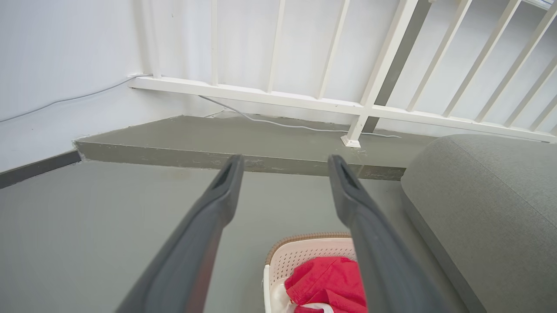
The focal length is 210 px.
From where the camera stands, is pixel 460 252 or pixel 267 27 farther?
pixel 267 27

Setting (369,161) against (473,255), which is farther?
(369,161)

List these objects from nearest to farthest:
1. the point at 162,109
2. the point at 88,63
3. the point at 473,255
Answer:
the point at 473,255 < the point at 88,63 < the point at 162,109

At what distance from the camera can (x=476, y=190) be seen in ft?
1.51

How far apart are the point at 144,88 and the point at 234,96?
0.968 feet

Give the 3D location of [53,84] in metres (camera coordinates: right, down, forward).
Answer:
(-0.600, -0.172, 0.534)

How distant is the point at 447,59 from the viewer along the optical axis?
87.0 cm

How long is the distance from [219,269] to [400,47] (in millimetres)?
1025

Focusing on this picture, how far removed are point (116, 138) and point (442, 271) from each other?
104.9 centimetres

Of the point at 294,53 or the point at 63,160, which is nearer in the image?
the point at 63,160

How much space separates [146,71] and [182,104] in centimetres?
20.0

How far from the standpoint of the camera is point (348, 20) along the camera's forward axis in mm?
838

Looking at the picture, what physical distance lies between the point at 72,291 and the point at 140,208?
223mm

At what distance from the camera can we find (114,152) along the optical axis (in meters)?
0.68

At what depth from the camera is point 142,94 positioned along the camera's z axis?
2.386 ft

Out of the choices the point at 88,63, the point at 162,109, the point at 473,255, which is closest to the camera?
the point at 473,255

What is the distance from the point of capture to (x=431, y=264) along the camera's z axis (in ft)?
1.87

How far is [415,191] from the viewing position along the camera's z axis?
62.2 cm

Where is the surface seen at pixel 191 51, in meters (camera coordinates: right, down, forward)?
(-0.315, -0.356, 0.768)

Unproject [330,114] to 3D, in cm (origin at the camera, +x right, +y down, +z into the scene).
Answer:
(25.9, -17.1, 106.5)

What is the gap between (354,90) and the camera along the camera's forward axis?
102.3 centimetres

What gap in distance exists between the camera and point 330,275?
0.44m

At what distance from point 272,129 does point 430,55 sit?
0.75m
